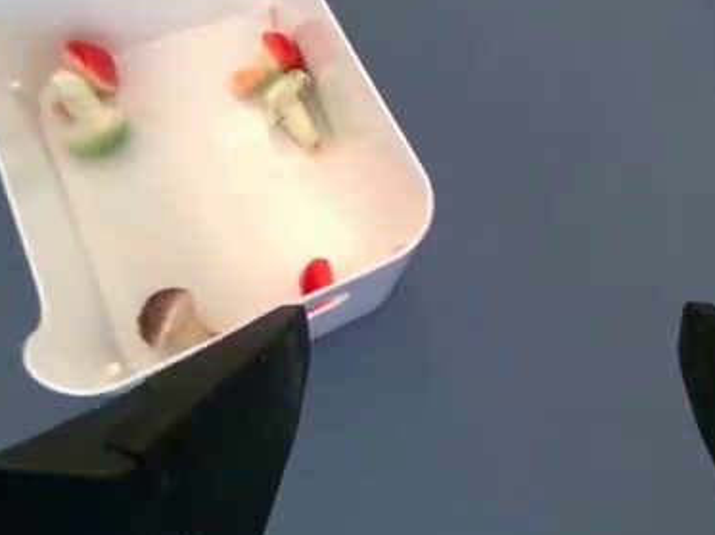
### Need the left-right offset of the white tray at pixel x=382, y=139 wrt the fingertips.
left: 3.2 centimetres

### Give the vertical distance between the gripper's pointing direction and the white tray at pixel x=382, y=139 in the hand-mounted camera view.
up: 0.4 centimetres

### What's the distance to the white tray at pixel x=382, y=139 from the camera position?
approx. 24.2 centimetres

